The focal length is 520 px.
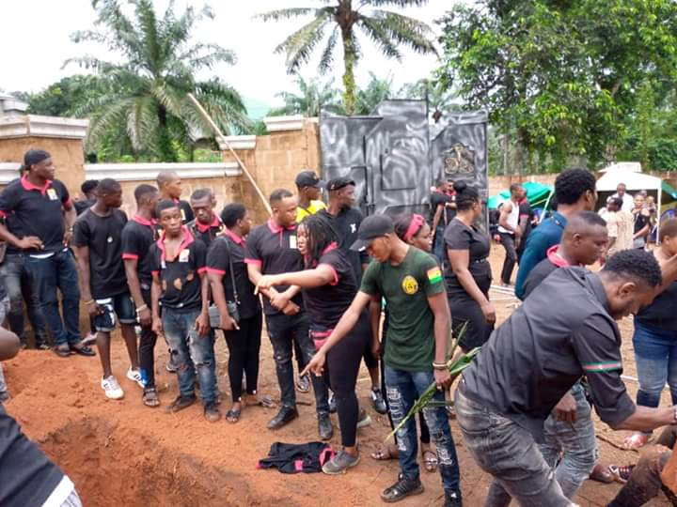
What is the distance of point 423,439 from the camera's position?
12.4 feet

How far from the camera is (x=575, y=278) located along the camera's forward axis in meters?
2.17

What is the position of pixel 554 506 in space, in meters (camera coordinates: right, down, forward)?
(0.95, 1.11, 2.28)

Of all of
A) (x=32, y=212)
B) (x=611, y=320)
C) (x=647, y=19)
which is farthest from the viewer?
(x=647, y=19)

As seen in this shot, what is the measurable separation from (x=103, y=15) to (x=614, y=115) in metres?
16.8

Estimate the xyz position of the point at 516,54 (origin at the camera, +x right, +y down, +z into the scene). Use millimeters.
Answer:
(5141, -5737, 15039)

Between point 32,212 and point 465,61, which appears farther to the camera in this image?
point 465,61

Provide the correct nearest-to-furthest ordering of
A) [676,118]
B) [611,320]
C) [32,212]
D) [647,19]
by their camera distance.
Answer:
[611,320] < [32,212] < [647,19] < [676,118]

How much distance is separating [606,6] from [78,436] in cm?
1731

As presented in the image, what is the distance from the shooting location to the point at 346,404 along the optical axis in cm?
361

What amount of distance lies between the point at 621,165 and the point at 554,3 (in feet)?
18.3

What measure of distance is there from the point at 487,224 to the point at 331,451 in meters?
9.73

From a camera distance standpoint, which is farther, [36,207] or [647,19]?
[647,19]

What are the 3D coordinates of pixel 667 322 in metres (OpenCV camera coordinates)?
(2.06, 0.43, 3.28)

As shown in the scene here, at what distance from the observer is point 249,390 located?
15.7 feet

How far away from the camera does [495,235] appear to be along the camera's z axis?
45.3ft

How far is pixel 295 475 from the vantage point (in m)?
3.69

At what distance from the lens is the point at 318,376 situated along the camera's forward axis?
403cm

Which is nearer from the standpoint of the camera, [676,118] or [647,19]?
[647,19]

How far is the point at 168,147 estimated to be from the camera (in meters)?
18.7

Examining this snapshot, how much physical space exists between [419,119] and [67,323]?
8082 mm

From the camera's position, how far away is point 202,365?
4500 mm

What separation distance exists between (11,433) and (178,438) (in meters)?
2.90
